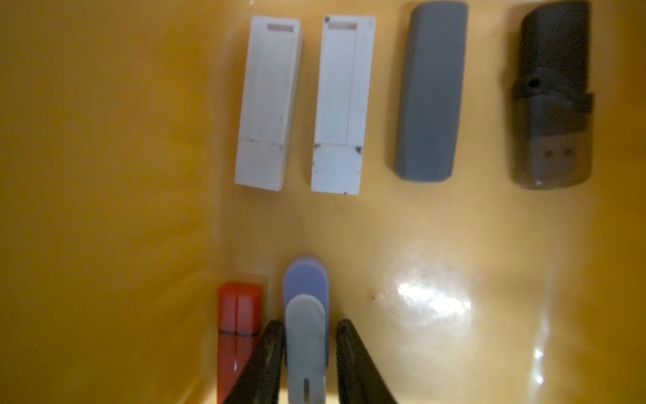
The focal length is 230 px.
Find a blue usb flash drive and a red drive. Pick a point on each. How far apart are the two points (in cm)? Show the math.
Blue usb flash drive: at (306, 280), depth ~ 8.2 cm
Red drive: at (240, 307), depth ~ 9.1 cm
Difference across the image ~ 3.0 cm
Depth difference = 9.1 - 8.2 = 0.9 cm
Total distance = sqrt(difference across the image**2 + depth difference**2) = sqrt(3.0**2 + 0.9**2) = 3.1 cm
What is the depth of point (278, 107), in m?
0.083
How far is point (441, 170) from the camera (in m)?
0.078
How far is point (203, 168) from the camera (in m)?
0.088
